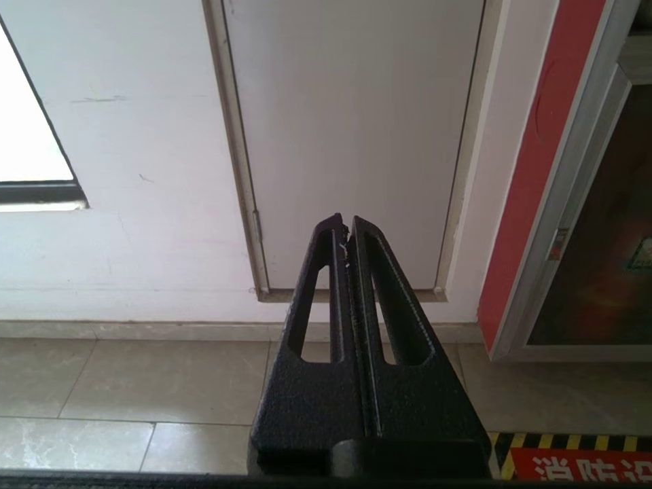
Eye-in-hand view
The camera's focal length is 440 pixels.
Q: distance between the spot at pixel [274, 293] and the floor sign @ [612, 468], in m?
0.991
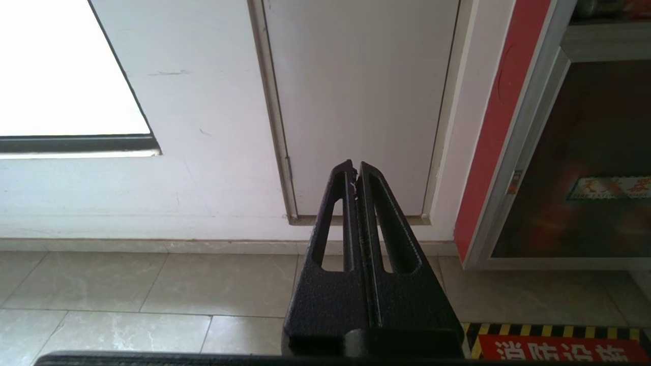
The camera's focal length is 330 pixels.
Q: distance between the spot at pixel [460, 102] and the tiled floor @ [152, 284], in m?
1.388
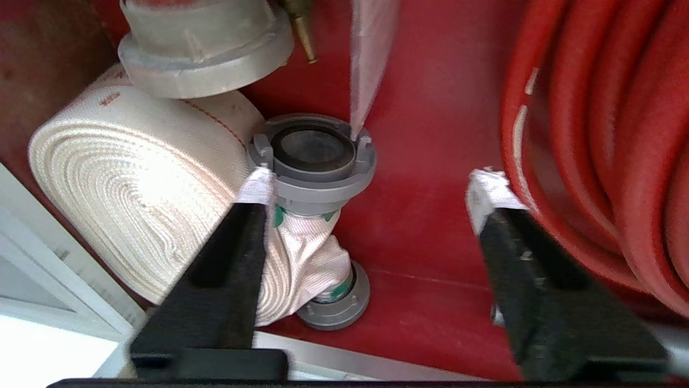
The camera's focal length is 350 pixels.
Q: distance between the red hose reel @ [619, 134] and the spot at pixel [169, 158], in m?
0.271
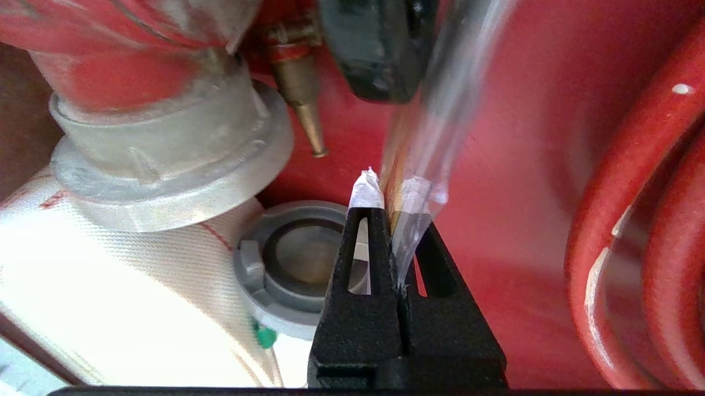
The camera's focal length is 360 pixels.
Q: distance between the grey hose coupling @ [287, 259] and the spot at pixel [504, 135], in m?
0.155
